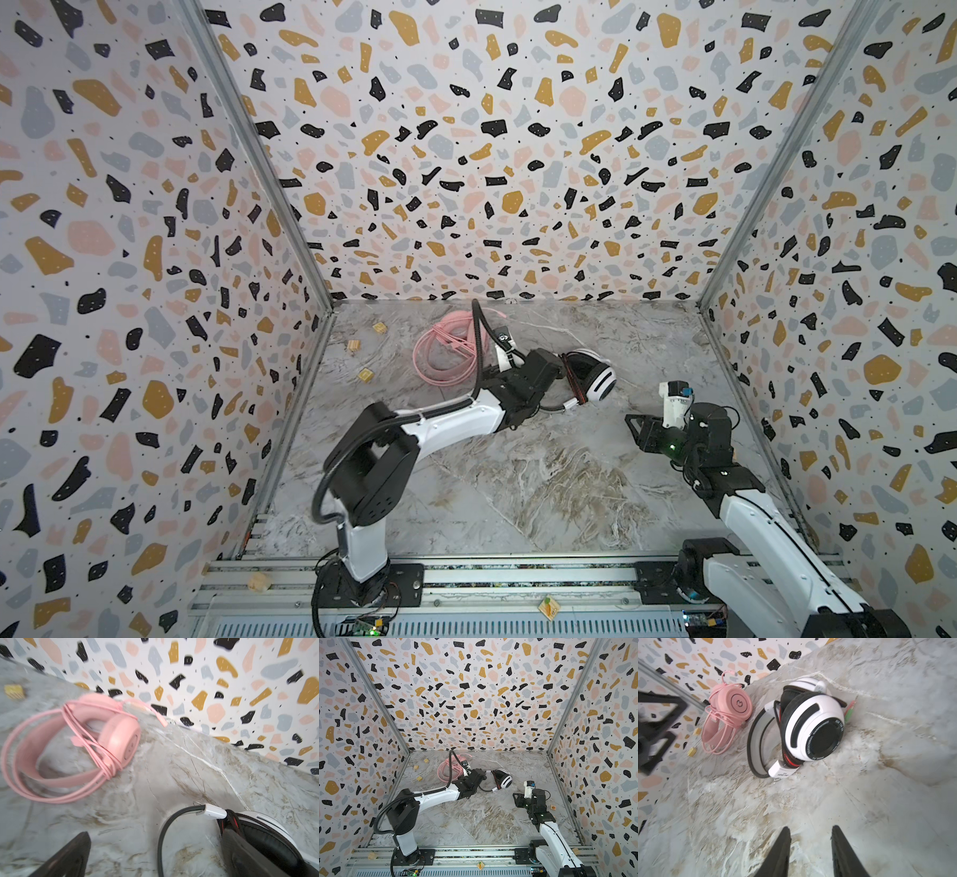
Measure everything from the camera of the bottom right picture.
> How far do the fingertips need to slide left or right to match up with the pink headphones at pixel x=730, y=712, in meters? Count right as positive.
-0.227
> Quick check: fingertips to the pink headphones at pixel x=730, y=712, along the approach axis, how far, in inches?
13.4
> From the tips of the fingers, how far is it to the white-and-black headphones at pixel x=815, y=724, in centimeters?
11.3
